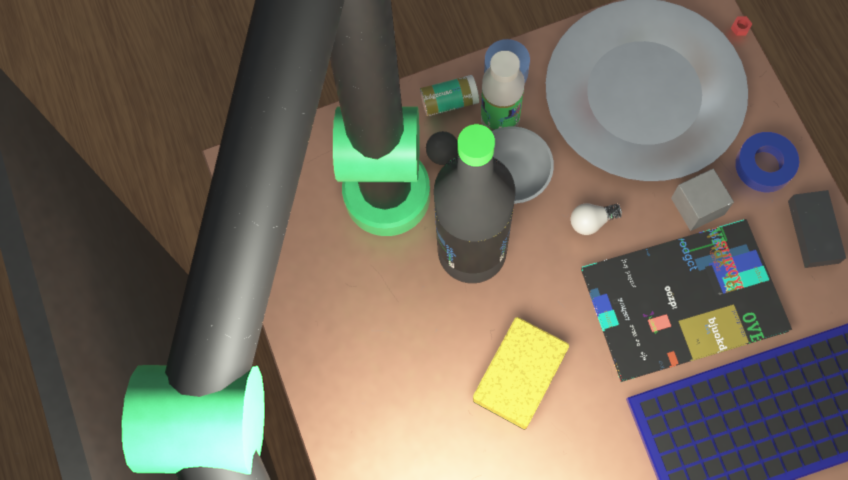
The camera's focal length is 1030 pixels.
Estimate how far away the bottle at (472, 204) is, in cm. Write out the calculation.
Actual size ≈ 7.2 cm
Edge pixels: (434, 204), (513, 204)
Size in the image = 513 - 434 = 79 px
Depth = focal length * actual size / size in the image = 1030 * 7.2 / 79 = 93.9 cm
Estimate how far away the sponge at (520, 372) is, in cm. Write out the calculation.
Actual size ≈ 9.9 cm
Edge pixels: (497, 415), (543, 331)
Size in the image = sqrt((543 - 497)^2 + (415 - 331)^2) = 96 px
Depth = focal length * actual size / size in the image = 1030 * 9.9 / 96 = 106.2 cm
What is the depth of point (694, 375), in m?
1.073
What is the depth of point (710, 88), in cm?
117.8
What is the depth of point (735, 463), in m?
1.040
